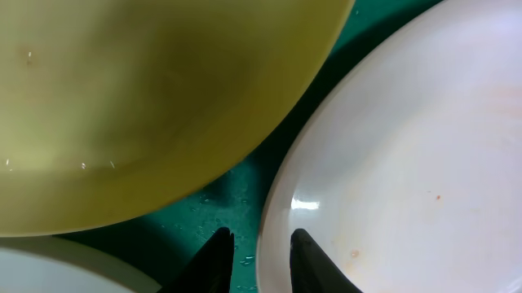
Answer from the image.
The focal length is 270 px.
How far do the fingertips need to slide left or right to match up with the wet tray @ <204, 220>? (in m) Left: 0.02 m
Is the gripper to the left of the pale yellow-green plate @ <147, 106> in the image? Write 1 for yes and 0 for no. 0
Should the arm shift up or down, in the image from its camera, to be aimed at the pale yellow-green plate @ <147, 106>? Up
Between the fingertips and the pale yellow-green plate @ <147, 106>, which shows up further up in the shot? The pale yellow-green plate @ <147, 106>
